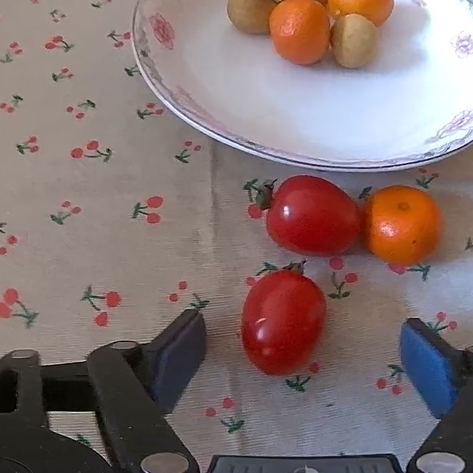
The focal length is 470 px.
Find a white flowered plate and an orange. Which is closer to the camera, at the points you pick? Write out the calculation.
White flowered plate: at (307, 109), depth ≈ 21.8 cm
Orange: at (402, 223), depth ≈ 17.5 cm
Compare the depths: 17.5 < 21.8
Closer: orange
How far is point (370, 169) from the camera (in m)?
0.17
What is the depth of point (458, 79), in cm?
22.9
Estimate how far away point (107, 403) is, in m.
0.07
